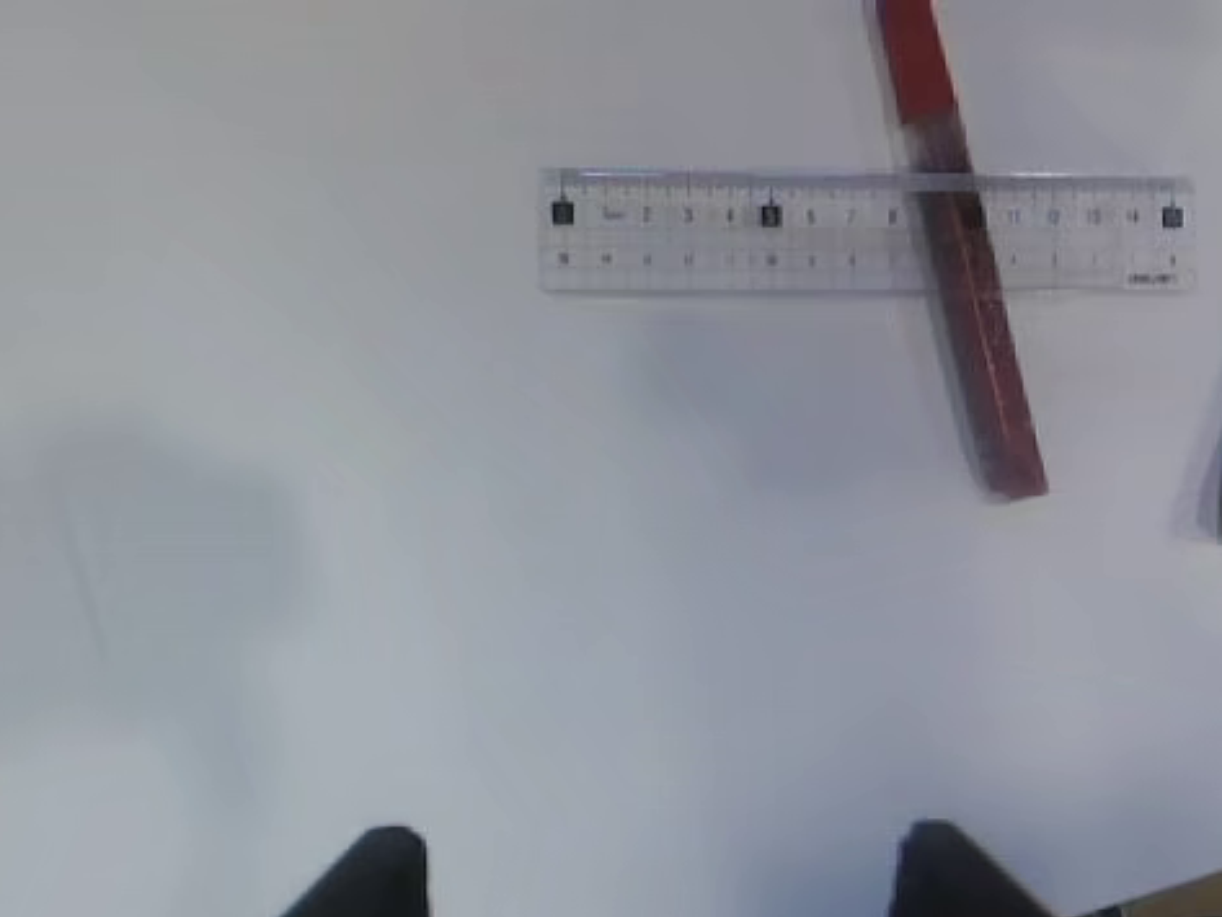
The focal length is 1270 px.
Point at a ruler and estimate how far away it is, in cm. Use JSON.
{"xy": [665, 233], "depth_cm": 31.1}
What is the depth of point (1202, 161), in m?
0.35
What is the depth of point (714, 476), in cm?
31.5
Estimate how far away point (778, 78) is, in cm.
32.1
